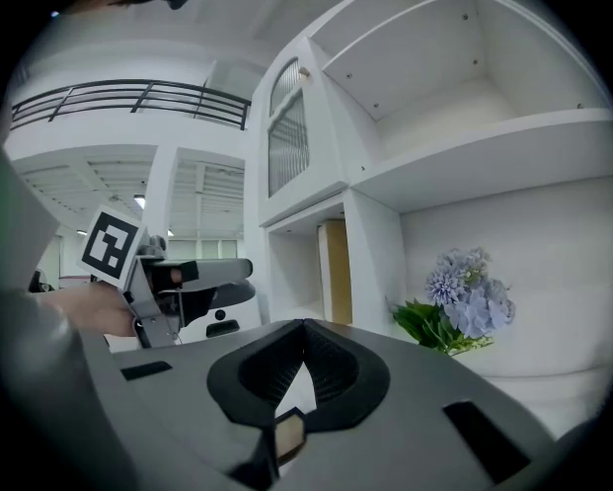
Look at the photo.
Could you check if point (279, 119) is closer to the camera than 14 centimetres?

no

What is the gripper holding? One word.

Nothing

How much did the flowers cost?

I can't tell the price of the flowers from a photo.

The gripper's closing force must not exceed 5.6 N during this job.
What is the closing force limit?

5.6 N

Which is at a greater distance from the camera, point (240, 122) or the spot at (336, 273)?

point (240, 122)

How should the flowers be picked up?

Gently, by the stems, avoiding the petals.

